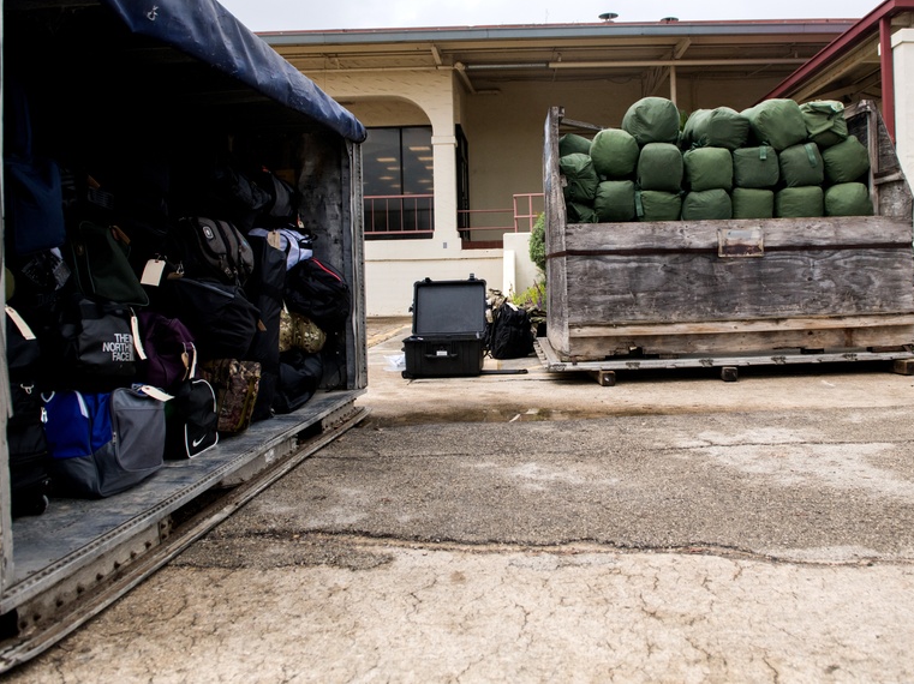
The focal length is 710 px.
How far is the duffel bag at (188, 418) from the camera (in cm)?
346.5
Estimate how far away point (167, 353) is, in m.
3.381
